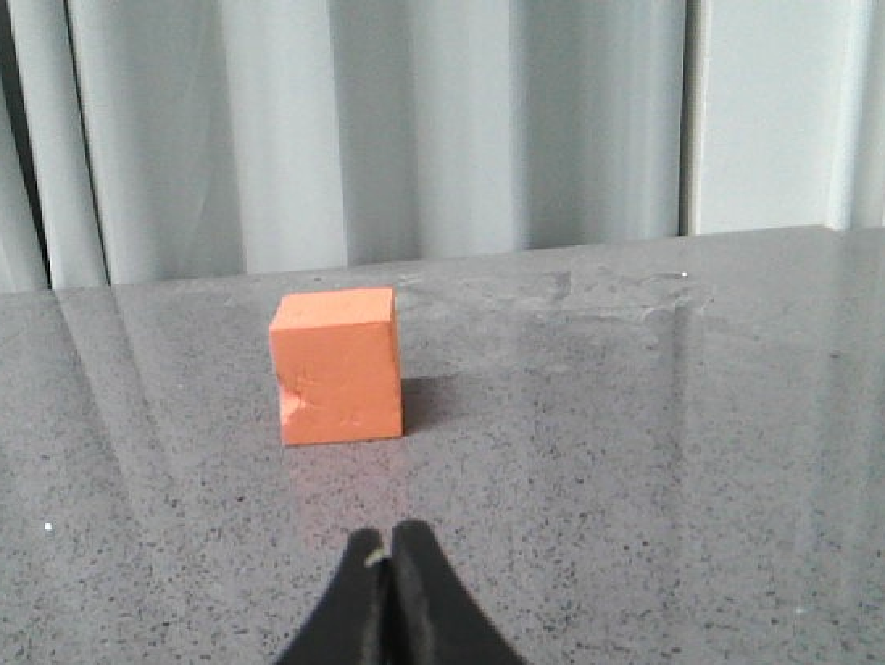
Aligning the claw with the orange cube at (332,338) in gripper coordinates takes 30 mm to the left and 48 mm down.
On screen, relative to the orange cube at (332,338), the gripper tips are lower.
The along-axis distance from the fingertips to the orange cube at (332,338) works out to 259 mm.
